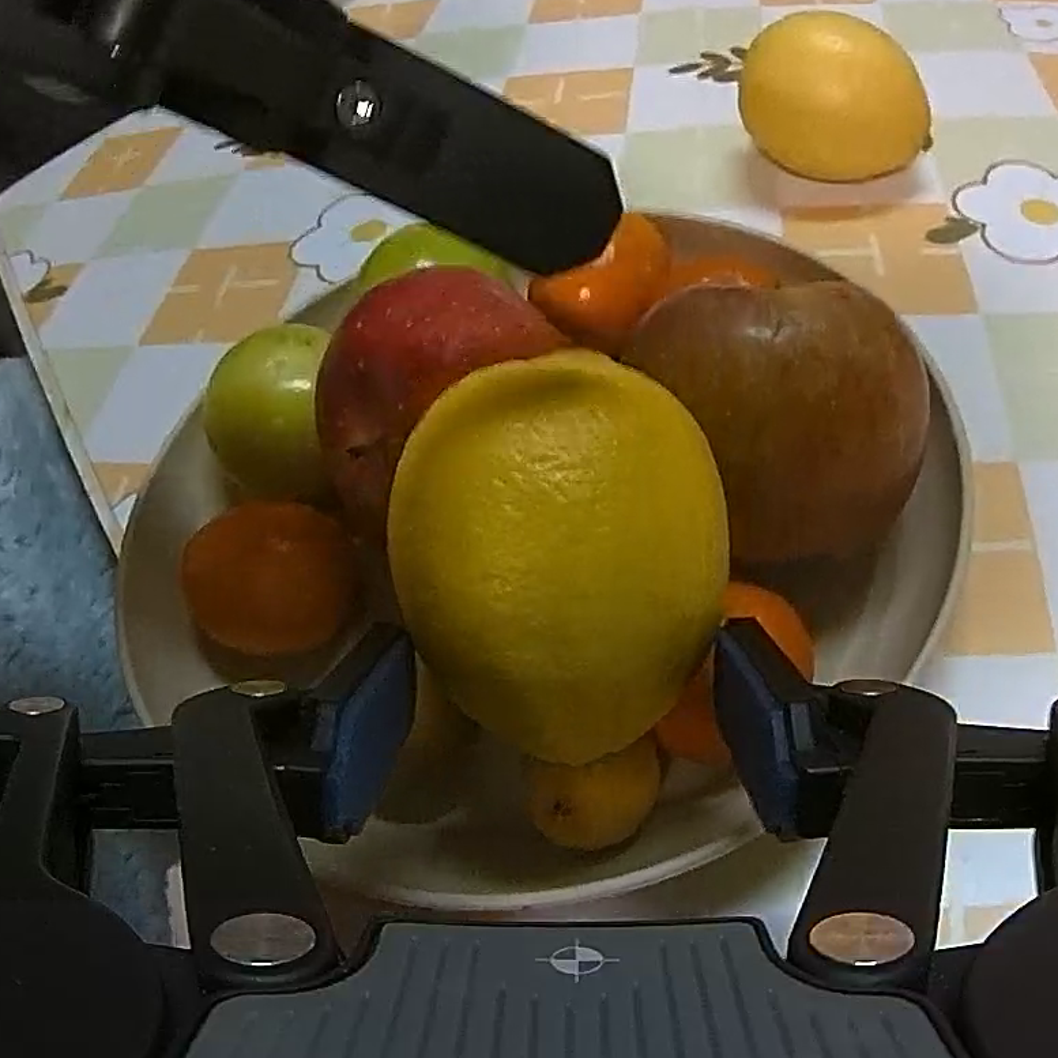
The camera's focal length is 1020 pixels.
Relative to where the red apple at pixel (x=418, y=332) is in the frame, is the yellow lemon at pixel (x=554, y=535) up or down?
down
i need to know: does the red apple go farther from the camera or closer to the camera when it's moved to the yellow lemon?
closer
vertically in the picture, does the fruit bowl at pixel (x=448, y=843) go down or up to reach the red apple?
up
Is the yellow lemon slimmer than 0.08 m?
yes
